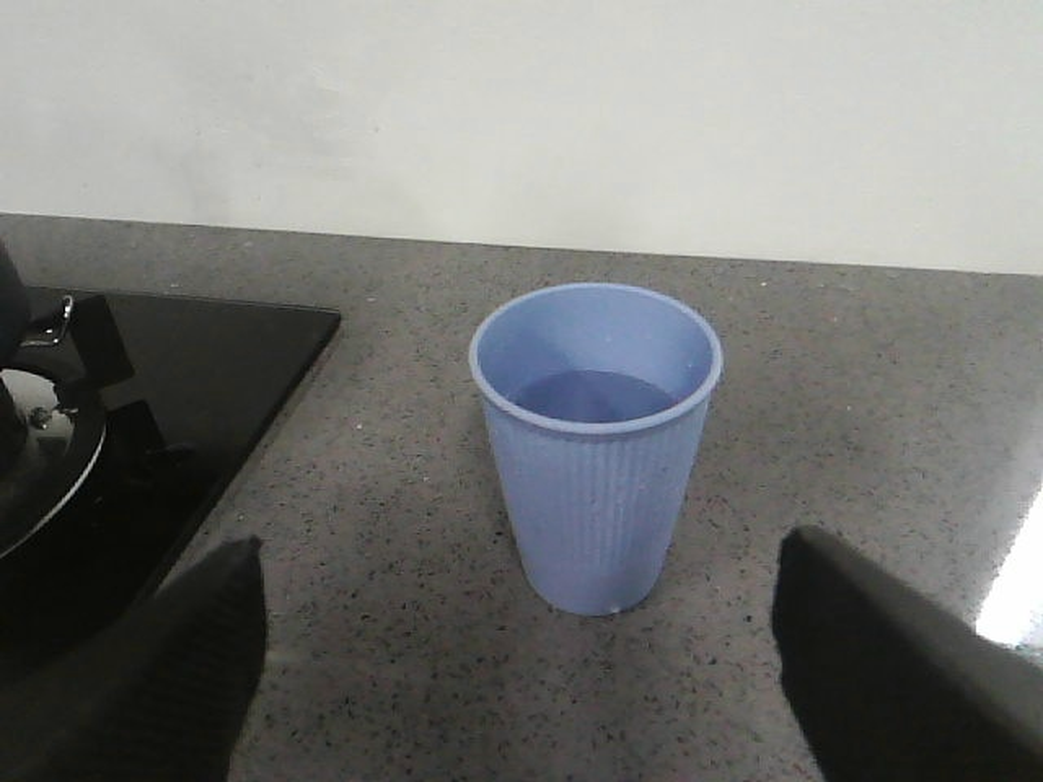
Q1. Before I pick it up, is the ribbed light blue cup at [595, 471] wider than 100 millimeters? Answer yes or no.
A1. no

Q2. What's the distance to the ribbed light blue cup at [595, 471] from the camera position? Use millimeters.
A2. Approximately 243 millimeters.

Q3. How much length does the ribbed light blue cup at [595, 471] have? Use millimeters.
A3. My estimate is 118 millimeters.

